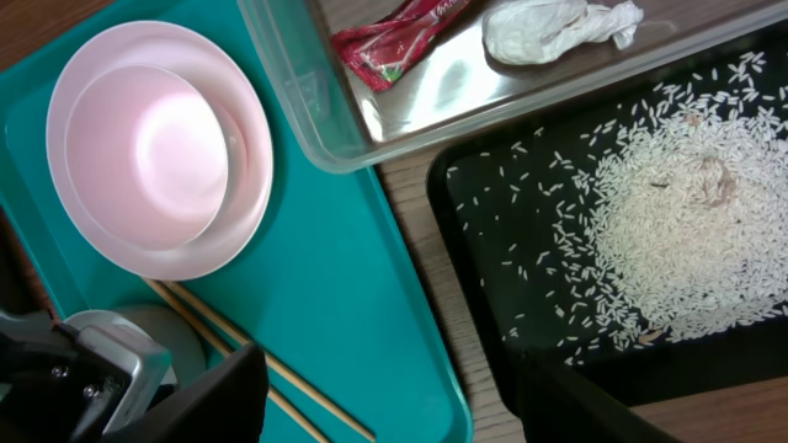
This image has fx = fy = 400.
How deep is the red wrapper @ (382, 48) relative to the fingertips, in the gripper's pointing direction in cm? A rough figure will do. Digits only.
20
How long is a straight line from the fingertips to the black tray @ (736, 357) in cm? A rough figure will do. Digits only.
27
Sideways, where's the small white bowl @ (145, 145) compared to the fingertips in cm? A rough figure will do.
left: 19
Left or right of the gripper: the chopstick @ (156, 287)?
left
Please report the up or down distance, in the wrist camera image, between the gripper's pointing line and the red wrapper @ (382, 48). [cm] A rough figure will do.
up: 7
how far till the fingertips are even with the small white bowl @ (145, 145)
[cm] A rough figure will do. Digits only.
23
